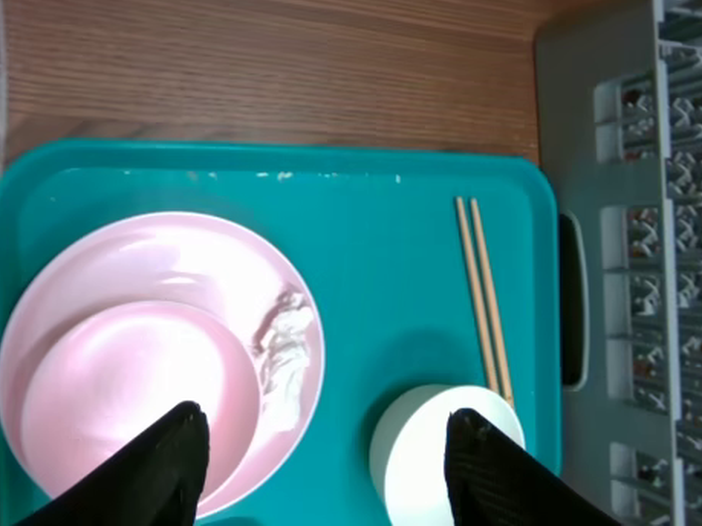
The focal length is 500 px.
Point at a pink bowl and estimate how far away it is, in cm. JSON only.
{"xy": [152, 357], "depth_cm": 30.0}
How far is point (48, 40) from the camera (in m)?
0.285
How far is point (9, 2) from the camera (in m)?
0.277
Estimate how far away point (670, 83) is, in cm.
45.4
